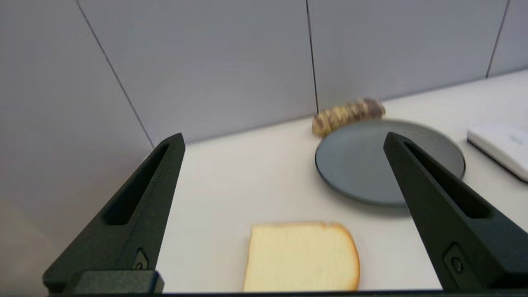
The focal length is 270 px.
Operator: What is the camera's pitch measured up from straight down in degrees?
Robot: 56
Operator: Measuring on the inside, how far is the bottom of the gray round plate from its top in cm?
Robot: 1.5
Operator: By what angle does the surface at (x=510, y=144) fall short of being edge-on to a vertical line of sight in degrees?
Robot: 87
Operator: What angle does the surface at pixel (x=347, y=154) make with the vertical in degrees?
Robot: 85
